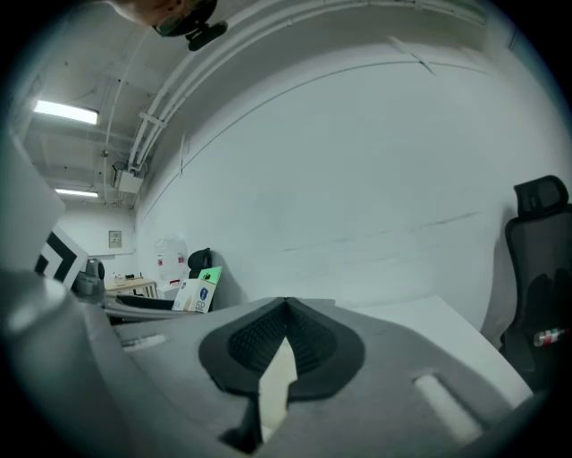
Operator: Depth reading at pixel (369,133) (inches)?
Robot: approximately 20.7 inches
Operator: Depth reading at pixel (175,279) (inches)?
Robot: approximately 41.4 inches
Operator: Depth reading at pixel (194,191) (inches)?
Robot: approximately 44.6 inches
Operator: Depth reading at pixel (304,256) (inches)?
Robot: approximately 25.9 inches
Operator: Depth reading at pixel (345,270) (inches)?
Robot: approximately 22.5 inches
Operator: Depth reading at pixel (368,202) (inches)?
Robot: approximately 21.1 inches
Operator: Tell me the distance from the viewpoint to pixel (348,298). I need it in inches.
Robot: approximately 22.0 inches
